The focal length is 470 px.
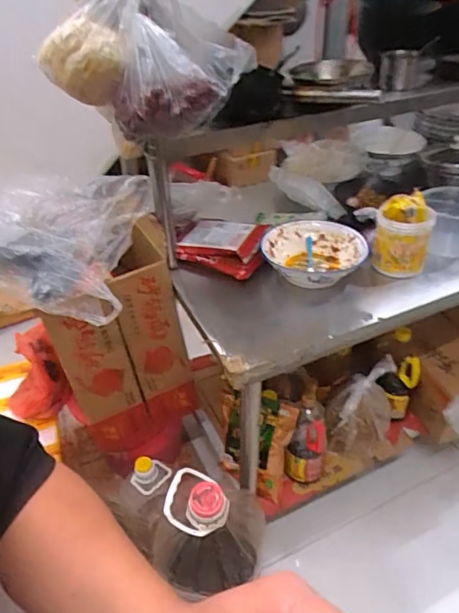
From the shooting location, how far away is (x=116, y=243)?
99.7cm

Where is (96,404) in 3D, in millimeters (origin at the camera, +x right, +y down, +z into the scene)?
(-311, 228, 1110)

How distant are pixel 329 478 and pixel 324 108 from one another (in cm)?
97.0

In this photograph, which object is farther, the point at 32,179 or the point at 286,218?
the point at 286,218

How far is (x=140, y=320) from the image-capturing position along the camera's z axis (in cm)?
105.5

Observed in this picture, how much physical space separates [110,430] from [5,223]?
568 mm

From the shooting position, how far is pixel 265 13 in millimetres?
1477

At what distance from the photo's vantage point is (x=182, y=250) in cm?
110.6

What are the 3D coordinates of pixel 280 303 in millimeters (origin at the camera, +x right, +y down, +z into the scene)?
(107, -6, 990)

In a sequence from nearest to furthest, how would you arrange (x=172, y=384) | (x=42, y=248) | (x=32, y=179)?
1. (x=42, y=248)
2. (x=32, y=179)
3. (x=172, y=384)

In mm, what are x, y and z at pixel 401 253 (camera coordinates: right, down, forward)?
(364, -111, 1003)

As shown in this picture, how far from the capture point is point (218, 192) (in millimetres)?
1160

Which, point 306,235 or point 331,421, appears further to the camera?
point 331,421

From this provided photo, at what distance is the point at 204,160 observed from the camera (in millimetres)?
1983

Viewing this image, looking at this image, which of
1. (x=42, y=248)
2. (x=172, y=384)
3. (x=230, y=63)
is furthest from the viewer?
(x=172, y=384)

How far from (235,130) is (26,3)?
1.335ft

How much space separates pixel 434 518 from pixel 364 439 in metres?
0.394

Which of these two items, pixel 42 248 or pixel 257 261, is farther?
pixel 257 261

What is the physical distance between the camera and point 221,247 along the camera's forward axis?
3.536 feet

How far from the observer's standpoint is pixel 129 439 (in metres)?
1.274

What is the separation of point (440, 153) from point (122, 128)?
34.14 inches

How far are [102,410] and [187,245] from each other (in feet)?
1.446

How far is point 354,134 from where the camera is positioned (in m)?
1.436
